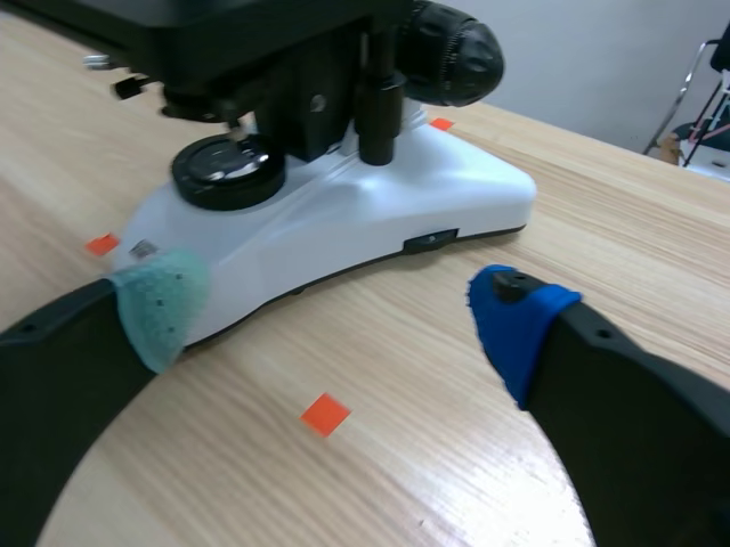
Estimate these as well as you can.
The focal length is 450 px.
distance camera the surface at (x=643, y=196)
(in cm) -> 38.9 centimeters
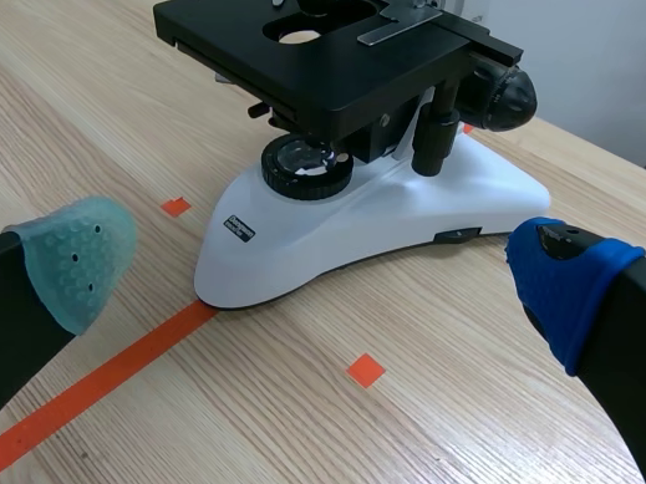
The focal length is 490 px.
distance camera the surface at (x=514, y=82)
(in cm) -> 32.7 centimeters
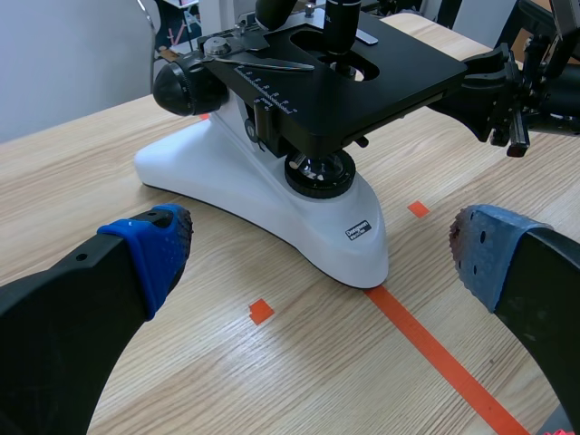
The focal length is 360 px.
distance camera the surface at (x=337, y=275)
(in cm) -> 32.6 centimeters
